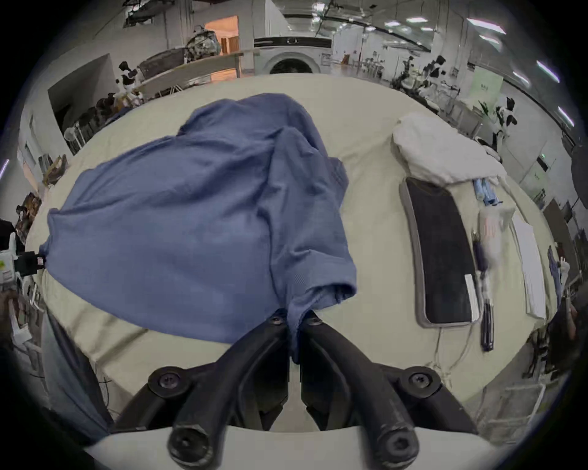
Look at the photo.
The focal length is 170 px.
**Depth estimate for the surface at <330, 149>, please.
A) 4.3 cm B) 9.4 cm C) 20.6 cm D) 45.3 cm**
C)

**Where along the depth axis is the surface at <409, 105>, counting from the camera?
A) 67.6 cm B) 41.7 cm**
B)

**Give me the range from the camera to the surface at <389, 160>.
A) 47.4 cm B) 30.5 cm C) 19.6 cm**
C)

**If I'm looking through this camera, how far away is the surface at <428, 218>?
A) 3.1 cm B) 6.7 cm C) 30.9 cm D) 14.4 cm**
D)

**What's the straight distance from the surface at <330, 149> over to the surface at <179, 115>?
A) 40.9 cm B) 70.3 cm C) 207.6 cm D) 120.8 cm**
A)

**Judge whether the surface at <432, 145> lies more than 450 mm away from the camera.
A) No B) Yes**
A)

